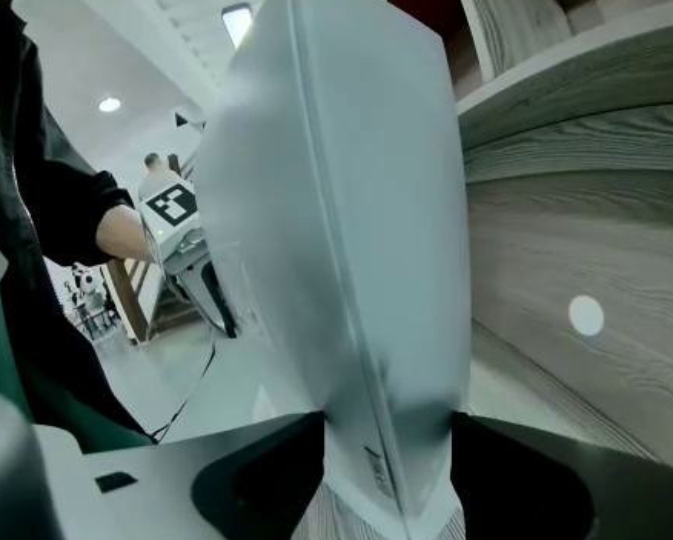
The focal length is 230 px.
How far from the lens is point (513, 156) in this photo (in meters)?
0.233

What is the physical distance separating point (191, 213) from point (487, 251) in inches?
17.14

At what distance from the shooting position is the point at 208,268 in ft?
0.804

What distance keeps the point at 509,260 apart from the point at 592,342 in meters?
0.173

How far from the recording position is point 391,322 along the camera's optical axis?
59 millimetres

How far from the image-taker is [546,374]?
0.762ft

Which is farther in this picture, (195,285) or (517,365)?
(517,365)

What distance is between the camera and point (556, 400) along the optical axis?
18.9 centimetres

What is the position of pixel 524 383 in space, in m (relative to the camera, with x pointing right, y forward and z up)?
(0.265, 0.237, -0.159)

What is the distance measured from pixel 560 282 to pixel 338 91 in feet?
1.059

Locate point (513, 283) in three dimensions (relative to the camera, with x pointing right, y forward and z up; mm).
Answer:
(275, 296, -15)

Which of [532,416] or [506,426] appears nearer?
[506,426]

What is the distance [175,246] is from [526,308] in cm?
47.0

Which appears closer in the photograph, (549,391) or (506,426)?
(506,426)

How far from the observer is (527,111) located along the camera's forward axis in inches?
5.70

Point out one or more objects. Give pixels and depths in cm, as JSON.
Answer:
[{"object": "box", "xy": [337, 217], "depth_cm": 5.3}]

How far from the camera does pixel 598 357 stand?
15.1 cm

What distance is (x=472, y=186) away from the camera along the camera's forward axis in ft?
1.161
